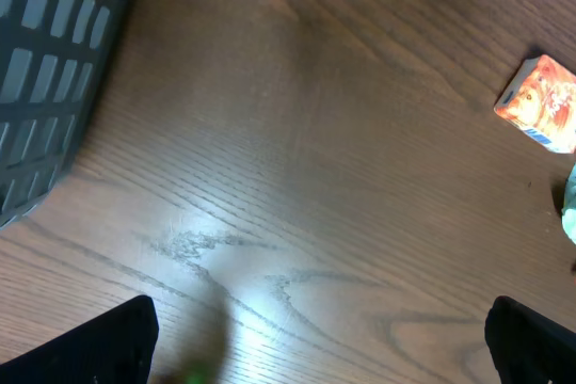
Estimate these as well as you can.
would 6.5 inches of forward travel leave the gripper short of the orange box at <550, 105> Yes.
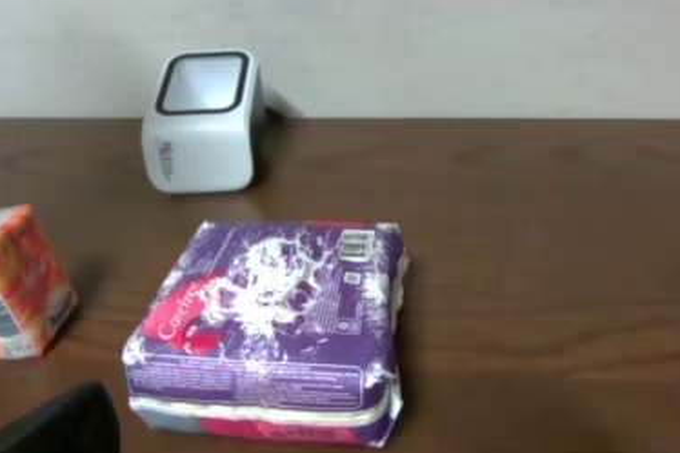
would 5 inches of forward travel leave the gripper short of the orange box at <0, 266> Yes.
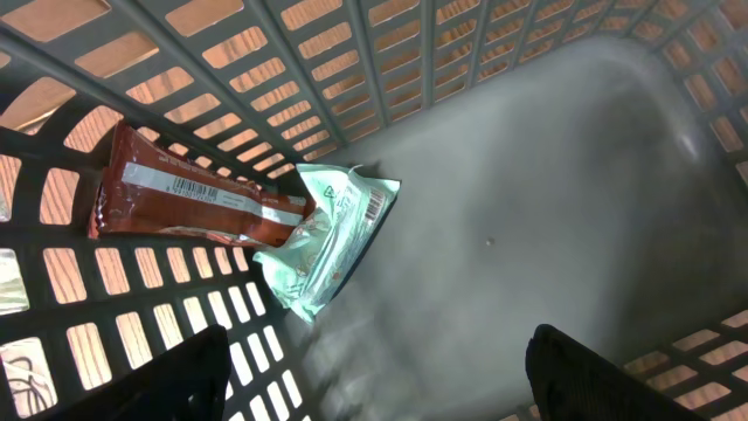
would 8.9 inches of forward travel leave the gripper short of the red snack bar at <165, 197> No.
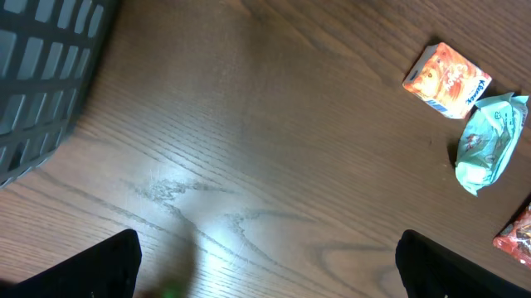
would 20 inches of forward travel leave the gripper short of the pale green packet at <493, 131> No.
